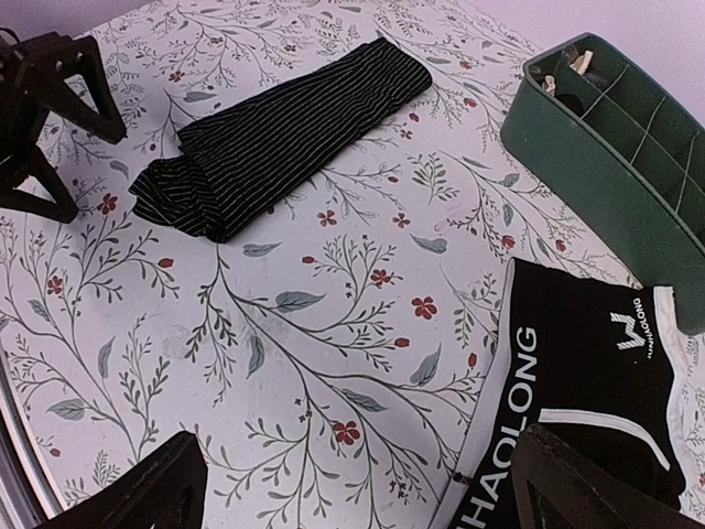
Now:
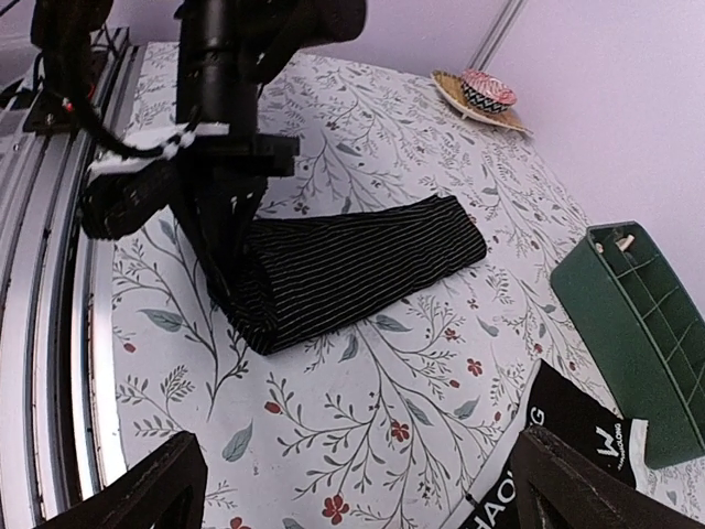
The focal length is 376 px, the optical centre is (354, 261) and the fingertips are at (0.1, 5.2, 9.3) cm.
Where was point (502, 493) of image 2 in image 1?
[499, 457]
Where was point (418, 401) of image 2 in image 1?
[358, 386]
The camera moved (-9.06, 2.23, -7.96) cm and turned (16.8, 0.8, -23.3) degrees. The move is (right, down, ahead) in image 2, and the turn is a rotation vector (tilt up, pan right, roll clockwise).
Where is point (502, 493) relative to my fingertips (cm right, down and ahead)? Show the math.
In image 1: (499, 457)
Lens distortion: large, but it mostly cancels out here
Corrected for the turn = (499, 457) rotated by (-16.8, -0.8, 23.3) degrees = (392, 682)
Shift in y = 682 − 493 = 189 px
Pixels from centre = 682 − 261 = 421 px
Depth = (focal length × move down − pixels from centre × move ahead) ÷ shift = (376 × 2.23 − 421 × (-7.96)) ÷ 189 = (838.48 − (-3351.16)) ÷ 189 = 4189.64 ÷ 189 = 22.2 cm
Right of the camera ≈ 10.7 cm
Down from the camera ≈ 16.8 cm
From the fingertips = (right, down, depth) − fingertips = (10.7, 16.8, 22.2) − (0.1, 5.2, 9.3) = (10.6, 11.6, 12.9) cm
Between the fingers? no
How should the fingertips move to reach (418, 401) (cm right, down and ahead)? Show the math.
In image 1: (358, 386)
Lens distortion: small
Corrected for the turn = (358, 386) rotated by (-16.8, -0.8, 23.3) degrees = (271, 511)
Shift in x = 271 − 418 = -147 px
Pixels from centre = 271 − 354 = -83 px
Depth = (focal length × move right − pixels from centre × move ahead) ÷ shift = (376 × (-9.06) − (-83) × (-7.96)) ÷ (-147) = (-3406.56 − 660.68) ÷ (-147) = -4067.24 ÷ (-147) = 27.7 cm
Right of the camera ≈ 5.0 cm
Down from the camera ≈ 10.9 cm
From the fingertips = (right, down, depth) − fingertips = (5.0, 10.9, 27.7) − (0.1, 5.2, 9.3) = (4.9, 5.7, 18.4) cm
Between the fingers? no
